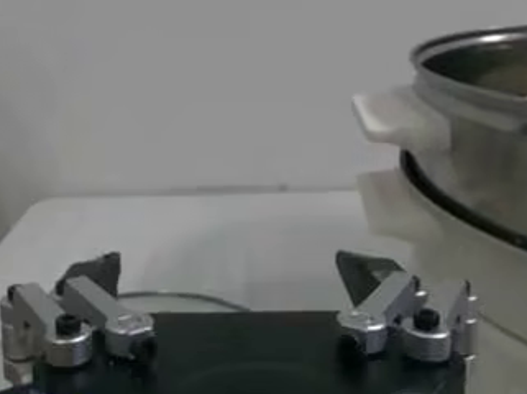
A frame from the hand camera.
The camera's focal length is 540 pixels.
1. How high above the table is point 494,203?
Its height is 6.4 in.
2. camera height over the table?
It's 11.5 in up.
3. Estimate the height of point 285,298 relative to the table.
It's 0.0 in up.
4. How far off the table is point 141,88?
Its height is 5.5 in.
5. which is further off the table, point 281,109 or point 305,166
Point 281,109 is higher.
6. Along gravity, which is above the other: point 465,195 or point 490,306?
It's point 465,195.
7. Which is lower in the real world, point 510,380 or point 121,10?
It's point 510,380.
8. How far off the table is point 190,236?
It's 0.0 in up.
